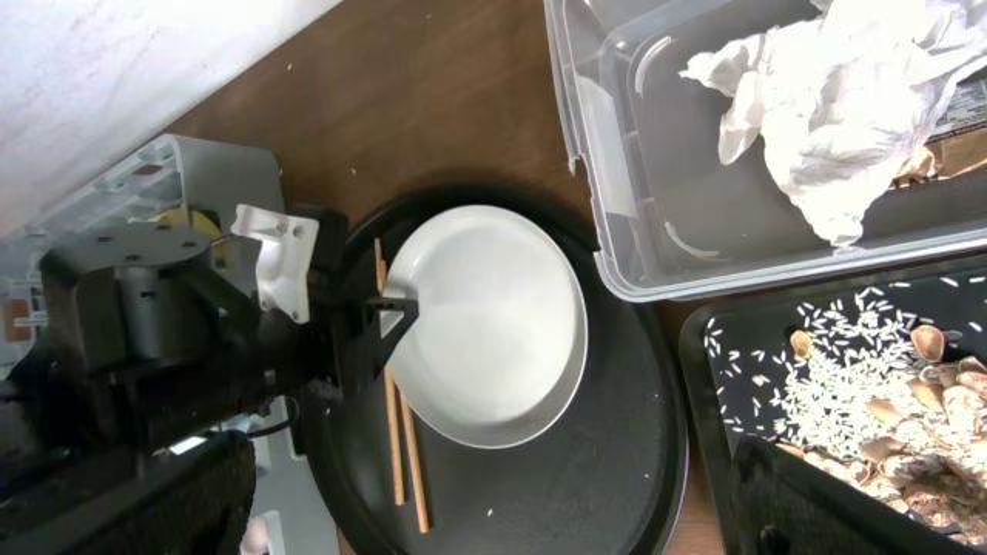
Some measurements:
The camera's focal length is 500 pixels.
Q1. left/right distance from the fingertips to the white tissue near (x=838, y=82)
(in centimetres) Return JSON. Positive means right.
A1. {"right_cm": 17.9}

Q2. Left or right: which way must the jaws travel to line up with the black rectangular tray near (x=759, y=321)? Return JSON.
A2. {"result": "right"}

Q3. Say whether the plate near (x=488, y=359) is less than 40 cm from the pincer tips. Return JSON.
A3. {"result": true}

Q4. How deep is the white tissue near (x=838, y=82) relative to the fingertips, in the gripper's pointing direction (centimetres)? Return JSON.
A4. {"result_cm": 20.4}

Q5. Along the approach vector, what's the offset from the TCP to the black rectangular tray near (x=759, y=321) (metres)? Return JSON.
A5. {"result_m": 0.197}

